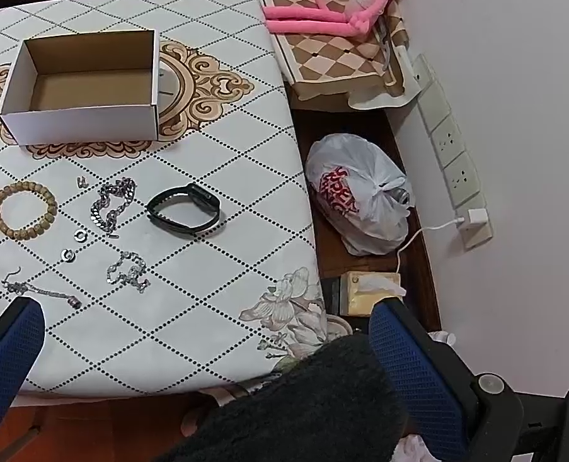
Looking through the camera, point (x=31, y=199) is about 37.0 centimetres away.
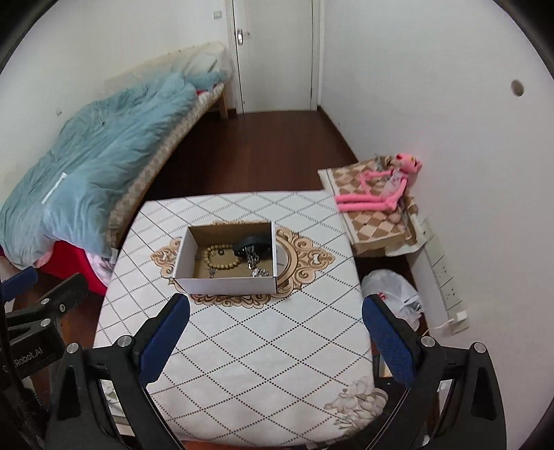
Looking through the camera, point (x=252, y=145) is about 165.1 centimetres away.
